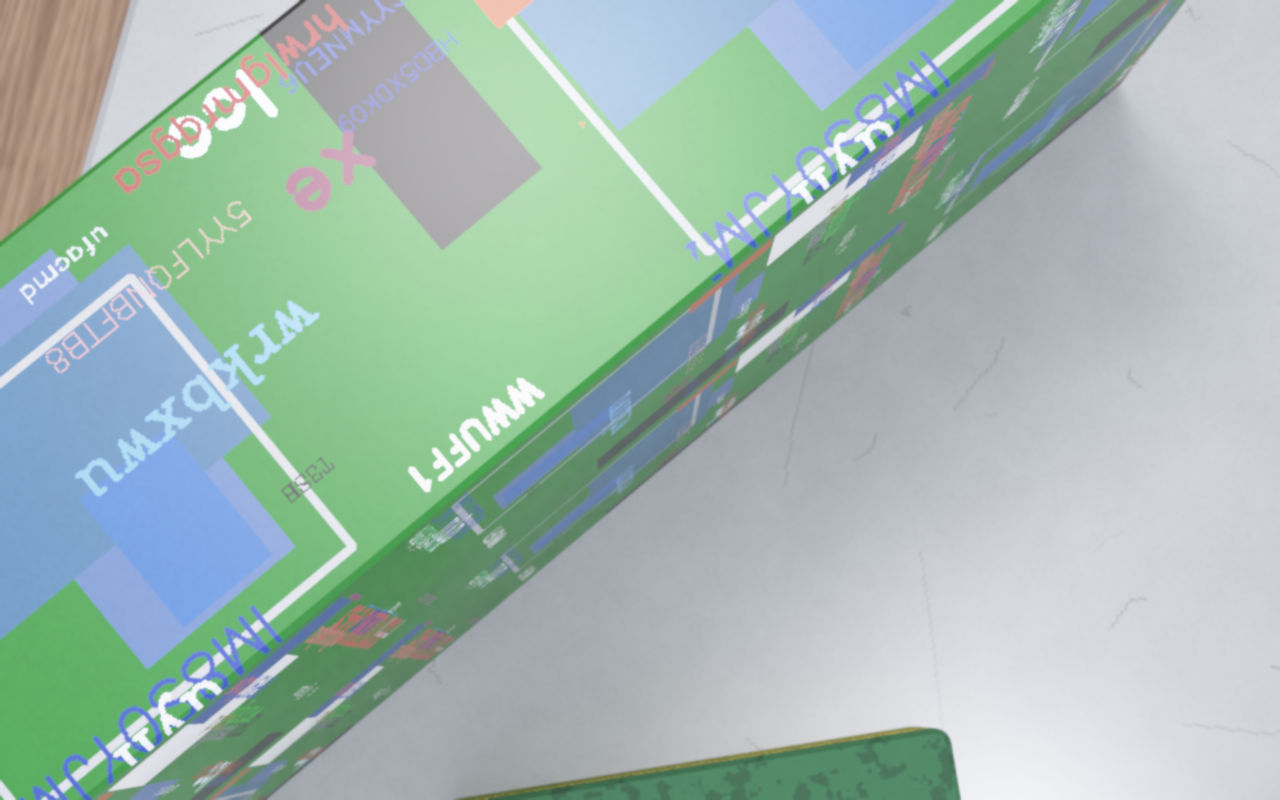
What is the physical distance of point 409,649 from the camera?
0.411m

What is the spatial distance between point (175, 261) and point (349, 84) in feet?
0.096

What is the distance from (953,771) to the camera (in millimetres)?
432

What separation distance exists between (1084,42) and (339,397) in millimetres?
137

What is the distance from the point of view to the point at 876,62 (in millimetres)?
286

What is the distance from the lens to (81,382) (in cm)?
28.1

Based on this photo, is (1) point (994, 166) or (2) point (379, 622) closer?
(2) point (379, 622)

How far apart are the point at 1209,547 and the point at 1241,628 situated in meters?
0.017

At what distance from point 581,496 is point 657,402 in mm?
46

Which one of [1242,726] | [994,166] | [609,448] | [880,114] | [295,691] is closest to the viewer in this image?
[880,114]

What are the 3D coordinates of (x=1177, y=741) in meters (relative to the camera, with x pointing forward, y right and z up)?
(0.468, 0.104, -0.066)

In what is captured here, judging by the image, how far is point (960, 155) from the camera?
1.210 feet

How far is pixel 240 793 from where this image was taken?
1.353 feet

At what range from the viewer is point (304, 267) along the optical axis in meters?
0.283

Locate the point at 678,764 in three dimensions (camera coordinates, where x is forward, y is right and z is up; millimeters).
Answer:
(458, 7, -69)

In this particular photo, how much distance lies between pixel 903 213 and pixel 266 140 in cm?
13.0

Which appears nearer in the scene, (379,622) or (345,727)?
(379,622)

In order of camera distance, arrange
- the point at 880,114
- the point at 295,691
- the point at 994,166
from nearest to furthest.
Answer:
the point at 880,114 < the point at 295,691 < the point at 994,166

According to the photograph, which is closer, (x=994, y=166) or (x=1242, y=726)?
(x=994, y=166)

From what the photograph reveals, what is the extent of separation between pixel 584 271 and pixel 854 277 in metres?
0.143

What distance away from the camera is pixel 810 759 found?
43.2 centimetres

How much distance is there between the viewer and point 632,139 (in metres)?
0.285

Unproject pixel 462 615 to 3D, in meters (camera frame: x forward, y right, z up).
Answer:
(0.430, -0.032, -0.038)
